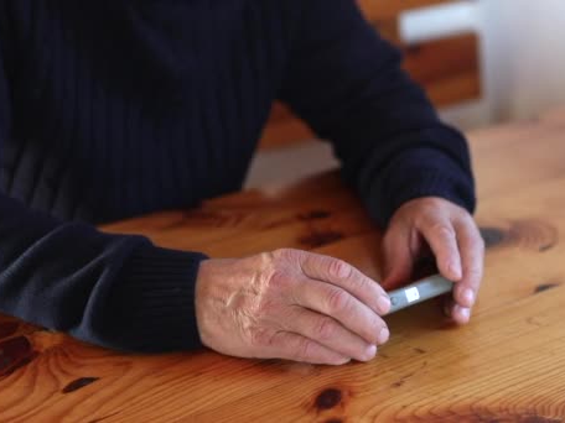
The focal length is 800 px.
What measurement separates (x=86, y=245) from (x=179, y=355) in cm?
13

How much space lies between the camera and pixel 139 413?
0.61m

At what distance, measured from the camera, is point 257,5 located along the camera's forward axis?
1061 mm

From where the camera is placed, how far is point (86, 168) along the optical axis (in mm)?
1022

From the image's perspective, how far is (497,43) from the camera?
1.73 meters

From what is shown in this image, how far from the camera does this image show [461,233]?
0.78 m

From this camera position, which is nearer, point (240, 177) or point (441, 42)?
point (240, 177)

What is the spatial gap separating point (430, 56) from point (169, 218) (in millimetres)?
887

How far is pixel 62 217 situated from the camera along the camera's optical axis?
3.50 feet

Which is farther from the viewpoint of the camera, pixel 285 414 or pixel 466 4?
pixel 466 4

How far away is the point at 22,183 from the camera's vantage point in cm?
103

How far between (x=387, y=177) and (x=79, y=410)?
0.45 meters

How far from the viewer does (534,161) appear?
1041 millimetres

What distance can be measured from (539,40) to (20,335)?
4.00 ft

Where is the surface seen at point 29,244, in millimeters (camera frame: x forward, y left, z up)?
(724, 227, -29)

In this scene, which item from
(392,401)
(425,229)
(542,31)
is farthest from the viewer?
(542,31)

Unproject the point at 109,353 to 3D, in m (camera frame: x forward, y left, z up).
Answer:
(0.70, 0.15, -0.12)

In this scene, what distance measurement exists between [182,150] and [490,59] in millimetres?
956

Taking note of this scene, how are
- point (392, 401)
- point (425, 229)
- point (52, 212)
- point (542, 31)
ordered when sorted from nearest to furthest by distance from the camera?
1. point (392, 401)
2. point (425, 229)
3. point (52, 212)
4. point (542, 31)

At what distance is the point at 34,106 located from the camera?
959mm

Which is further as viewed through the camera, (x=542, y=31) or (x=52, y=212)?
(x=542, y=31)

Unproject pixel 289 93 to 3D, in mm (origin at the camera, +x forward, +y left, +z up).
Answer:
(1131, -10, 167)

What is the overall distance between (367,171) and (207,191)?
0.90 feet
